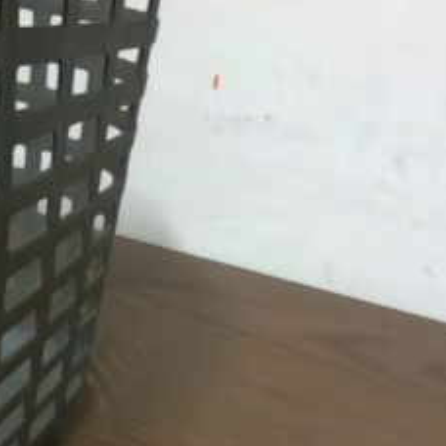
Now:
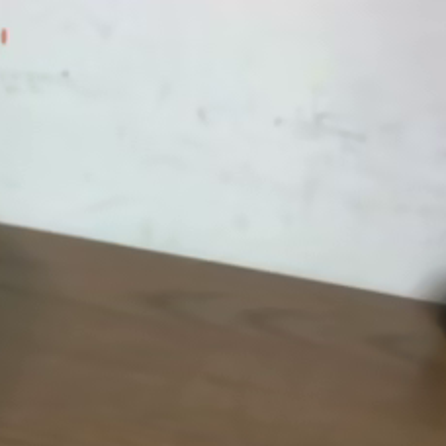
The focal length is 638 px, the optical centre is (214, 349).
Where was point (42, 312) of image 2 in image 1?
[226, 342]
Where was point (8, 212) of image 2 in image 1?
[198, 245]
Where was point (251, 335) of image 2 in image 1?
[432, 388]
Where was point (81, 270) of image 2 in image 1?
[263, 306]
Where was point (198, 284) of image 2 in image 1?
[378, 330]
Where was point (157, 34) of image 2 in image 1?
[364, 82]
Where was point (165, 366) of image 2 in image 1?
[344, 410]
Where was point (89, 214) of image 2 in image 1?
[274, 252]
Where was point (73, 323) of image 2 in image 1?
[255, 357]
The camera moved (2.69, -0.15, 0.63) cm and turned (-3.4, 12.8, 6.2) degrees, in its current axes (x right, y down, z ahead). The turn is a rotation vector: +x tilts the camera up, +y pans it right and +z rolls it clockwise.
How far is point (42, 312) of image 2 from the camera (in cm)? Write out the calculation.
Same point in image 1: (226, 342)
Lens distortion: small
Corrected for the turn = (226, 342) rotated by (3.4, -12.8, -6.2) degrees = (79, 310)
Parallax in x = 79 - 42 = 37 px
Pixels from centre = 79 - 214 = -135 px
Depth = (focal length · move right - pixels from centre · move ahead) / parallax = (638 · 2.69 - (-135) · 0.63) / 37 = (1716.22 - (-85.05)) / 37 = 1801.27 / 37 = 48.7 cm
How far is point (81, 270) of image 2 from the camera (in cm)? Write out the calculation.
Same point in image 1: (263, 306)
Lens distortion: small
Corrected for the turn = (263, 306) rotated by (3.4, -12.8, -6.2) degrees = (113, 270)
Parallax in x = 113 - 81 = 32 px
Pixels from centre = 113 - 214 = -101 px
Depth = (focal length · move right - pixels from centre · move ahead) / parallax = (638 · 2.69 - (-101) · 0.63) / 32 = (1716.22 - (-63.63)) / 32 = 1779.85 / 32 = 55.6 cm
